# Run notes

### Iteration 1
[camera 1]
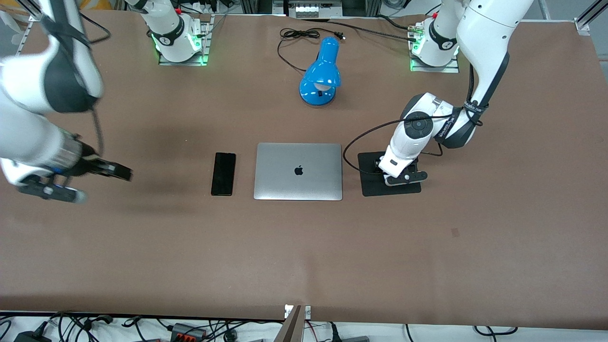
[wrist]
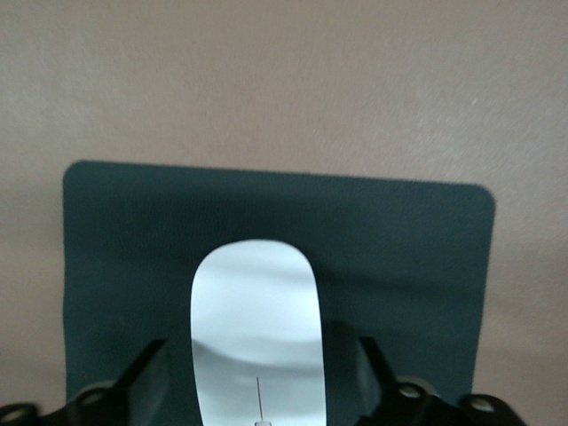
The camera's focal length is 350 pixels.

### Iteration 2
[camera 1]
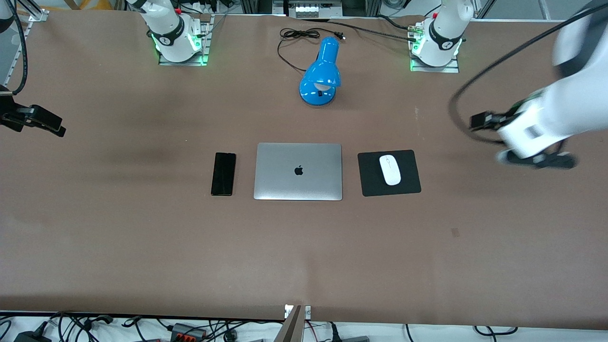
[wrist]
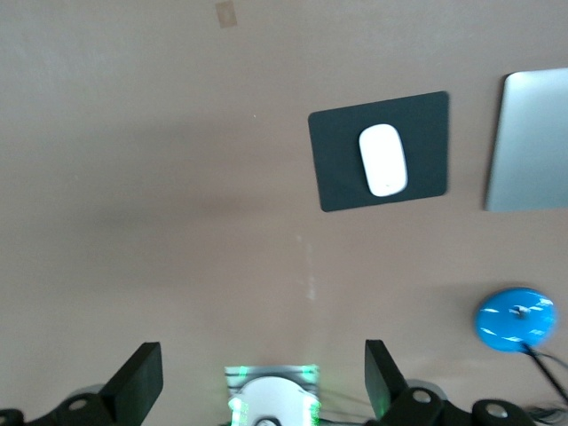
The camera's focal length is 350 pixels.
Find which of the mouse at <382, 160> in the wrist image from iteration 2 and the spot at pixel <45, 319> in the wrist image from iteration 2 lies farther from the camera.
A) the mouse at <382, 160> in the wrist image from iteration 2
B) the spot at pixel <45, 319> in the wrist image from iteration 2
B
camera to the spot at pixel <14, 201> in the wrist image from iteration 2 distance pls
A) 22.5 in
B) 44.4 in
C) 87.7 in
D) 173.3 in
A
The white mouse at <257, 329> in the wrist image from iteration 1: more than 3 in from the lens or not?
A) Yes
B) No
A
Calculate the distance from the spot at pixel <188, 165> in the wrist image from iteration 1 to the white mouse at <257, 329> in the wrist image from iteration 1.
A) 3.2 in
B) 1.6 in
A
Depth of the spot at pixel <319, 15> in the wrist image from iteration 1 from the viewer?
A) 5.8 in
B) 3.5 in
A
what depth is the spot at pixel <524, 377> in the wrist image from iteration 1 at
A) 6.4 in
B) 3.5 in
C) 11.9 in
A
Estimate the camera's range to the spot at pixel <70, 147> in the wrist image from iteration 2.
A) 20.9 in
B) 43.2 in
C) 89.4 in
A
